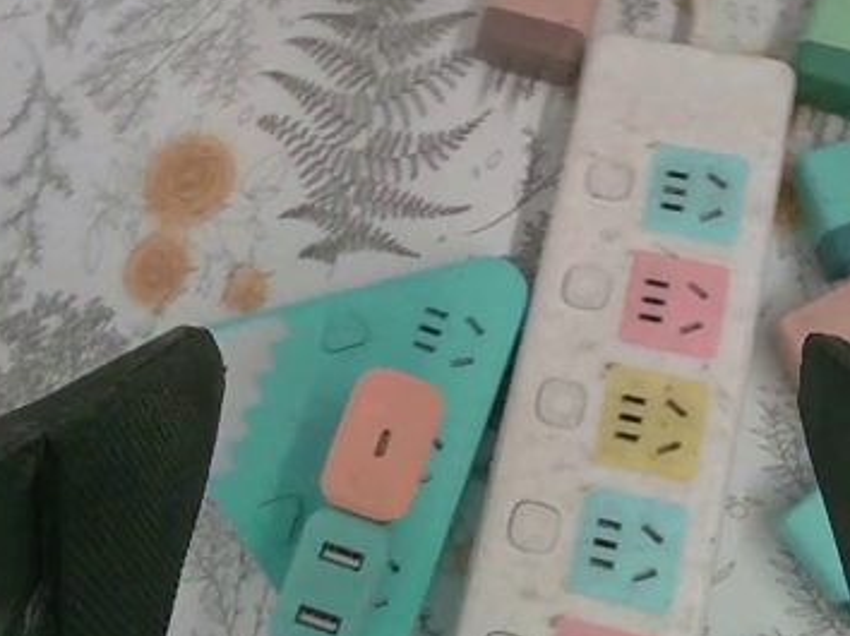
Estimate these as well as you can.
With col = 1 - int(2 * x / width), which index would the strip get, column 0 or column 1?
column 0

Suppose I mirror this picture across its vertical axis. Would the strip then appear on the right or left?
left

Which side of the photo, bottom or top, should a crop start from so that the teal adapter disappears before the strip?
bottom

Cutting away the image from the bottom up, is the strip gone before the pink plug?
no

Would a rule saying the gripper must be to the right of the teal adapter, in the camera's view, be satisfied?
yes

